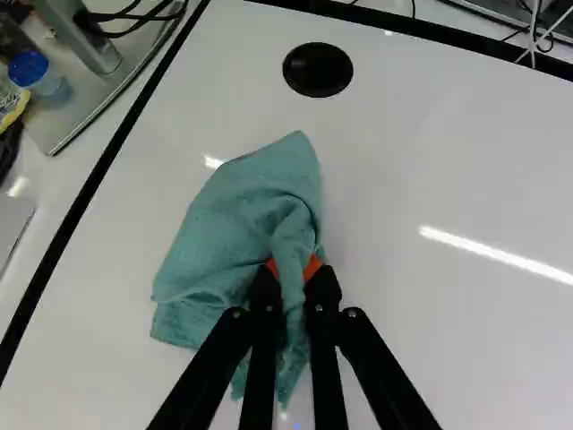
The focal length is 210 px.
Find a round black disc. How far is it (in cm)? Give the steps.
Location: (318, 71)
Endpoints: (282, 70), (353, 70)
Size in pixels = 353 - 282 = 71 px
Actual size ≈ 9.0 cm
Distance from the camera = focal length * actual size / size in pixels = 210 * 9.0 / 71 = 26.6 cm
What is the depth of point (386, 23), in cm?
29.1
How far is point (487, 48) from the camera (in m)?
0.280
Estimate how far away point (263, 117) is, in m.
0.254
